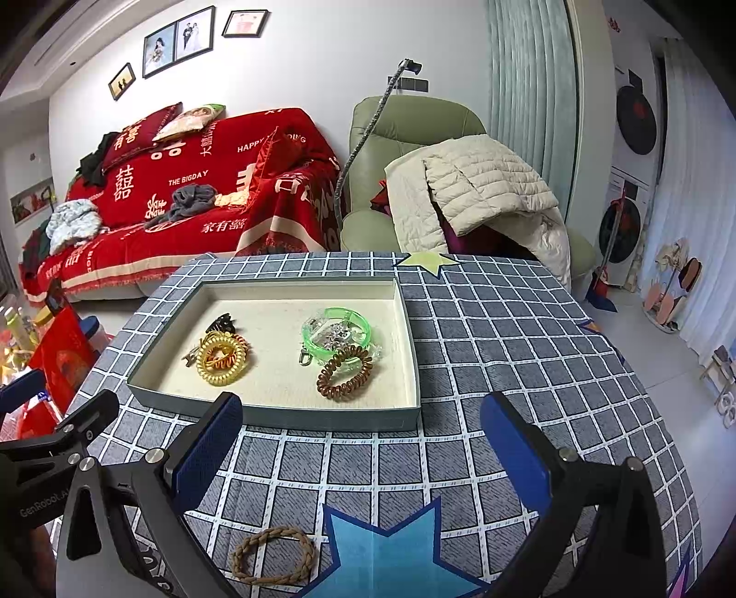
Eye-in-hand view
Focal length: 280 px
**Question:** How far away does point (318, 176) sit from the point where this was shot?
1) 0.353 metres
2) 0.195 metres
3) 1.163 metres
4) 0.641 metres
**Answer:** 3

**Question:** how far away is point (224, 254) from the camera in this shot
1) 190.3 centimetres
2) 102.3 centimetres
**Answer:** 2

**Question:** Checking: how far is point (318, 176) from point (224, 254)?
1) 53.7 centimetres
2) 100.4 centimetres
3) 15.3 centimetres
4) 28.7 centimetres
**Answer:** 1

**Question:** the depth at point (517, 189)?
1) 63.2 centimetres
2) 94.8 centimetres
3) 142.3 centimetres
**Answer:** 1

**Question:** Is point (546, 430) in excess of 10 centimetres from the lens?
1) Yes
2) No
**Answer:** 1

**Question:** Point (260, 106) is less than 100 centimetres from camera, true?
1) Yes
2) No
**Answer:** 2

